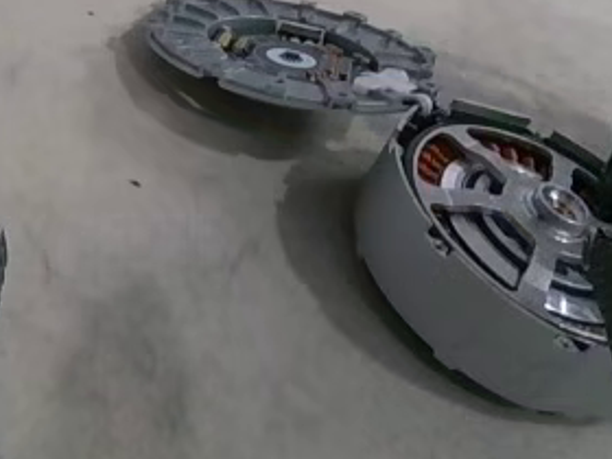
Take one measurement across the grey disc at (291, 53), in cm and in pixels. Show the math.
Real size ≈ 7.8 cm
Endpoints: (147, 20), (432, 86)
Size in pixels = sqrt((432 - 147)^2 + (86 - 20)^2) = 293 px
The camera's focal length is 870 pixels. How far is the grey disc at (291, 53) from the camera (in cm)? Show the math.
Distance from the camera = focal length * real size / size in pixels = 870 * 7.8 / 293 = 23.2 cm
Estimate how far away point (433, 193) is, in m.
0.198
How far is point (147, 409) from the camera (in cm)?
15.2
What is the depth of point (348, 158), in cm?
23.7
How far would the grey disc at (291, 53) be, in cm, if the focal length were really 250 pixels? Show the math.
Distance from the camera = focal length * real size / size in pixels = 250 * 7.8 / 293 = 6.7 cm
